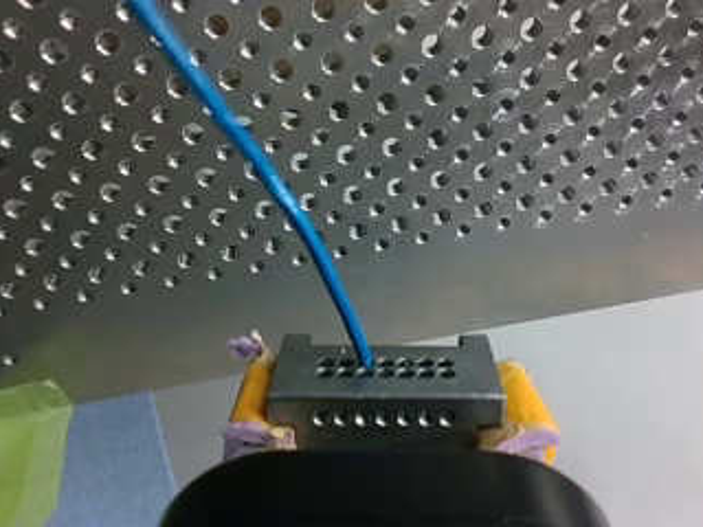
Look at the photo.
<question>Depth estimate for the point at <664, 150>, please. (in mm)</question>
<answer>approx. 303 mm</answer>
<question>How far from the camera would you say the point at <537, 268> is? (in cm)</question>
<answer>approx. 33.7 cm</answer>
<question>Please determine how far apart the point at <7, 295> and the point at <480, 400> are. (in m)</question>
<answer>approx. 0.262 m</answer>
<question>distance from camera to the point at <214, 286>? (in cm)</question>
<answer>approx. 32.0 cm</answer>
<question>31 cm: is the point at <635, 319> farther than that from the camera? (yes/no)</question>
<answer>yes</answer>
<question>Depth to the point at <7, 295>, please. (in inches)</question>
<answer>approx. 12.3 in</answer>
